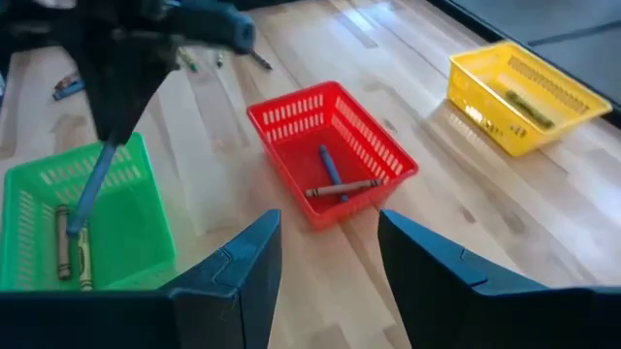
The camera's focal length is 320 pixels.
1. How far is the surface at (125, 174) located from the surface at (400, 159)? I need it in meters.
Roughly 0.277 meters.
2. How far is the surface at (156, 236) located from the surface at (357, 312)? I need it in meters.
Roughly 0.197 meters.
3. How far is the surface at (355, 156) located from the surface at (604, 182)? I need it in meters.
Roughly 0.287 meters.
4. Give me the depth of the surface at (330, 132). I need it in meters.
Its depth is about 0.385 meters.
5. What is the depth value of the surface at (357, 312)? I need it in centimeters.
Roughly 26.7 centimeters.
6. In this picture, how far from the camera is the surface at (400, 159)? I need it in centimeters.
That's 30.0 centimeters.
